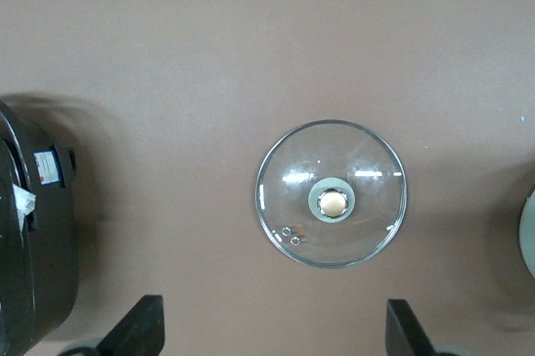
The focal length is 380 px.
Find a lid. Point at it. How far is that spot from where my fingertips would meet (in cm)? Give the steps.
Where the fingertips would meet: at (275, 319), depth ≈ 16.4 cm
Lid: at (332, 189), depth ≈ 56.0 cm
Forward = object depth − fingertip depth = 56.0 − 16.4 = 39.6 cm
Right of the fingertips ≈ 5.8 cm
Down from the fingertips ≈ -4.3 cm
Total distance = √(forward² + right² + down²) = √(39.6² + 5.8² + (-4.3)²) = 40.3 cm
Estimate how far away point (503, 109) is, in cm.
58.8
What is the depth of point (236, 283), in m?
0.635
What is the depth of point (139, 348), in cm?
12.8
